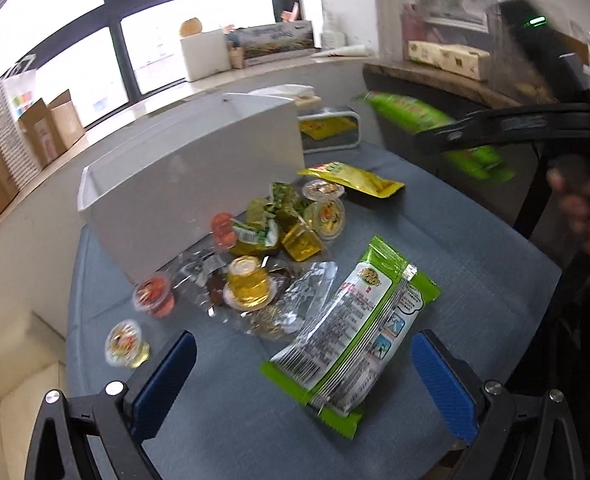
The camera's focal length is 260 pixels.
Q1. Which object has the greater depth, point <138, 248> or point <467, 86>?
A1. point <467, 86>

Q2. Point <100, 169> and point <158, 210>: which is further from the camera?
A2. point <100, 169>

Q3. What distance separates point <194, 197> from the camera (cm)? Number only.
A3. 27.9

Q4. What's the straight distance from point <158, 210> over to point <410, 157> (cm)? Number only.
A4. 103.5

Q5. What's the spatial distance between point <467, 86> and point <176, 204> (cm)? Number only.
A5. 60.9

